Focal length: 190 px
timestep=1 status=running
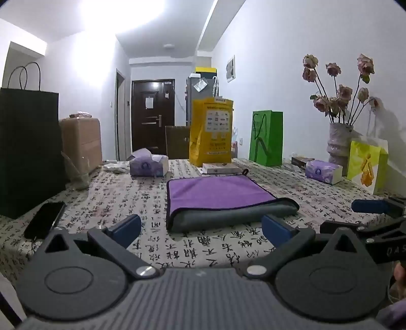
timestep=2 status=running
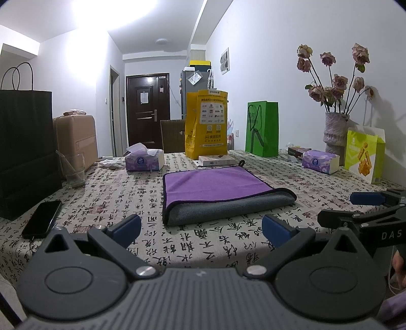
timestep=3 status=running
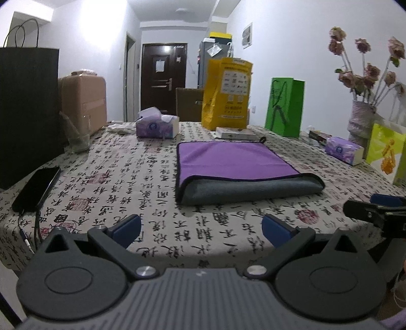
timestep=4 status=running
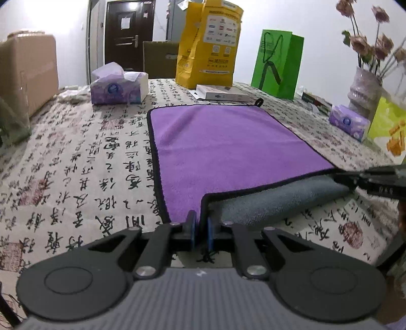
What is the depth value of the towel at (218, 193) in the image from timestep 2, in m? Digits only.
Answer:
0.471
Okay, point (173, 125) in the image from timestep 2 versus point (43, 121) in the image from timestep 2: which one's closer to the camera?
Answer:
point (43, 121) in the image from timestep 2
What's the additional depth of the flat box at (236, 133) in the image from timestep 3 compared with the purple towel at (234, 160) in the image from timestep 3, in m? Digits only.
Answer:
0.188
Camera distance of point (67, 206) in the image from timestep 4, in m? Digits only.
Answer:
0.161
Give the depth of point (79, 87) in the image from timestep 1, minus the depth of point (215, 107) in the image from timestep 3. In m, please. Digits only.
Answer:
1.667
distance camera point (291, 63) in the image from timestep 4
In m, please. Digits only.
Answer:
0.552
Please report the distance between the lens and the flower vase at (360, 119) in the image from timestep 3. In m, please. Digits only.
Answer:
0.555
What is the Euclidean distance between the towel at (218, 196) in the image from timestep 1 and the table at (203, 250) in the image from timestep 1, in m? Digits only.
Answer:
0.232
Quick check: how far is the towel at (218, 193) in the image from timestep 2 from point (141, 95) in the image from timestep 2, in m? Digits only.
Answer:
4.794
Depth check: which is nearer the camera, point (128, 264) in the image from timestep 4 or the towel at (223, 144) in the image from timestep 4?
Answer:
point (128, 264) in the image from timestep 4
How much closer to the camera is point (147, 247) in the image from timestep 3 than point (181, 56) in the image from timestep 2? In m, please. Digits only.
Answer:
4.080
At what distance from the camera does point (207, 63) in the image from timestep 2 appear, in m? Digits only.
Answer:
3.177
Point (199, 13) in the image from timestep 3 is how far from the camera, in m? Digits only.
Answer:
3.110
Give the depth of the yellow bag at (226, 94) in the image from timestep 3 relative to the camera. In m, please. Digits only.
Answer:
0.689
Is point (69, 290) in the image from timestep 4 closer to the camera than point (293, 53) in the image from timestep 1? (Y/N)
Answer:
Y.
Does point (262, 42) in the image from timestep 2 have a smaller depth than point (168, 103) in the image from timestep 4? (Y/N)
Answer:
N.
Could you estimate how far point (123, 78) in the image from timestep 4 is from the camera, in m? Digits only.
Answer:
0.368
